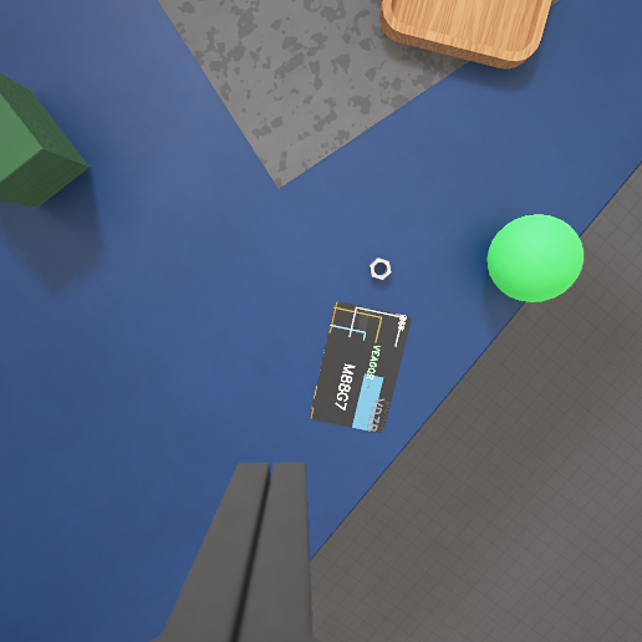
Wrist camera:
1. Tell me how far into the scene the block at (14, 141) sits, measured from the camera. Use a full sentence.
The z-distance from the camera to the block at (14, 141) is 0.243 m.
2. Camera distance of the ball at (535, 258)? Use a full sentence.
The camera's distance to the ball at (535, 258) comes out to 0.263 m.
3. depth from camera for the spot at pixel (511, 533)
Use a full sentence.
The spot at pixel (511, 533) sits 1.064 m from the camera.
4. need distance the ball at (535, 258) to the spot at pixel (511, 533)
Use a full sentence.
The Euclidean distance from the ball at (535, 258) to the spot at pixel (511, 533) measures 1.008 m.
